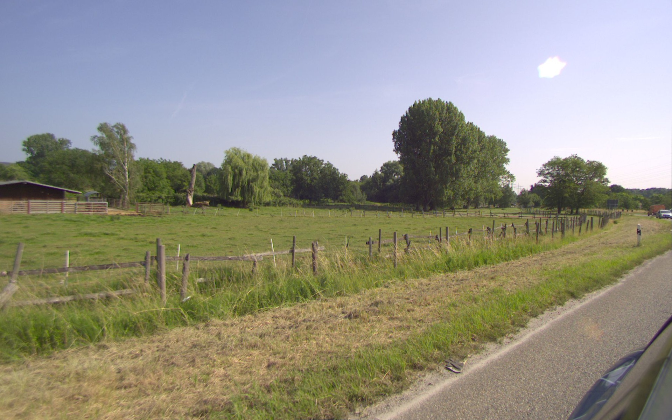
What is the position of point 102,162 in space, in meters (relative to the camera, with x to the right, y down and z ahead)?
(-37.81, -6.88, 57.44)

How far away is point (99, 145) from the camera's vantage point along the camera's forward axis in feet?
188

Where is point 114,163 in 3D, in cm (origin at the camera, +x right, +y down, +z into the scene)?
(-3684, -694, 5904)

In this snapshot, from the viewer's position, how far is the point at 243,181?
243 feet

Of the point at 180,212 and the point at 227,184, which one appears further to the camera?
the point at 227,184

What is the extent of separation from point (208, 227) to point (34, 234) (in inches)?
576

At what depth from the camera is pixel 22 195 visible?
44.2 meters

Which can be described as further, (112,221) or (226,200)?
(226,200)

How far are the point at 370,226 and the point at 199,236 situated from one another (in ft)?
69.2

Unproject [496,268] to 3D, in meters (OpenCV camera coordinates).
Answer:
(4.93, 1.81, 10.36)

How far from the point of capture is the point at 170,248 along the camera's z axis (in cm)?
2061

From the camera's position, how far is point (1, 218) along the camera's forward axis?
35.8 meters

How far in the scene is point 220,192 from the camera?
7542cm

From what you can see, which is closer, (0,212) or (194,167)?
(0,212)

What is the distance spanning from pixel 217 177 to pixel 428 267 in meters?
71.5

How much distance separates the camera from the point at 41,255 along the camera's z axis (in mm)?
17151

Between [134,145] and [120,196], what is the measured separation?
889 cm

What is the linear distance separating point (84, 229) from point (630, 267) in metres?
36.7

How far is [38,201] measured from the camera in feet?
134

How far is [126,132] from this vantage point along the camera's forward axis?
59.2 metres

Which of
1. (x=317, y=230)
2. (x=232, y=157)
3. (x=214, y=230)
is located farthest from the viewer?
(x=232, y=157)

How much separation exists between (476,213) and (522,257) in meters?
66.8

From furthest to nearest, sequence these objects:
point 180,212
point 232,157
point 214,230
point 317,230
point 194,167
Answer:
point 232,157
point 194,167
point 180,212
point 317,230
point 214,230
